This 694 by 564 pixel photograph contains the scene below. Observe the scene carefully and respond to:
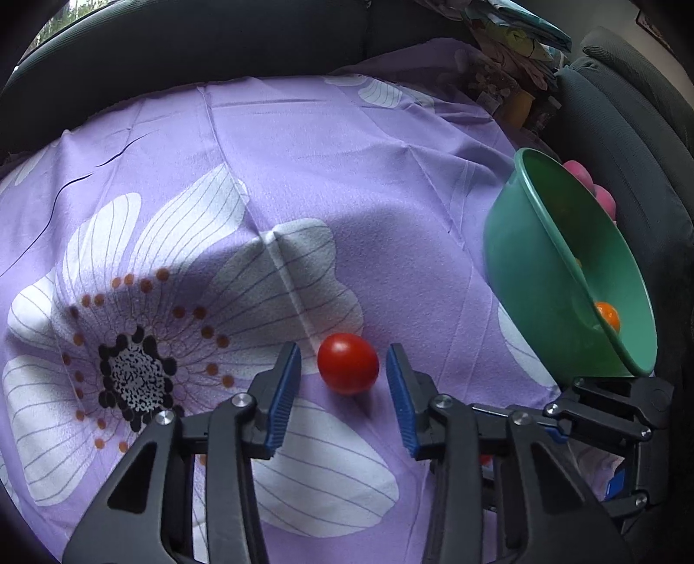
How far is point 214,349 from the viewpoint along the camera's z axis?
0.105 m

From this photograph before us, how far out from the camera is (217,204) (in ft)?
0.407

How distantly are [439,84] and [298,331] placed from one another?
0.553 metres

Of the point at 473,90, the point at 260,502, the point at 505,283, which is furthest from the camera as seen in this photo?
the point at 473,90

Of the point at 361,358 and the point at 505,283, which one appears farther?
the point at 505,283

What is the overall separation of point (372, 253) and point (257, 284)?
0.192 feet

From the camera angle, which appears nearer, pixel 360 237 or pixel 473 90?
pixel 360 237

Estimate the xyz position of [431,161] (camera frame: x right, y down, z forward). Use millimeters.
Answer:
(75, -111, 215)

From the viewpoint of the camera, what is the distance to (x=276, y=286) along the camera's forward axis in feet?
0.375

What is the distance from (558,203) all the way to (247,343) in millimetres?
284

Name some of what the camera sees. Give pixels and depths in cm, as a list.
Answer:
- red cherry tomato (348, 362): 10.6 cm
- purple floral cloth (304, 174): 16.7 cm
- bowl (521, 242): 12.4 cm

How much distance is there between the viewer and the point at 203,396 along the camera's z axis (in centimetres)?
10.0

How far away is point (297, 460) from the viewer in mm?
99

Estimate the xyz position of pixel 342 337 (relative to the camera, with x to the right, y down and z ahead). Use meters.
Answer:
(-0.003, 0.023, 0.113)

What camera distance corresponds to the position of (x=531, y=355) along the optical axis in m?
0.116

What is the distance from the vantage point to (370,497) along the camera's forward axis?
0.310 ft

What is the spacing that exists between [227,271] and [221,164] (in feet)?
0.283

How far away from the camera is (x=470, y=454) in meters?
0.053
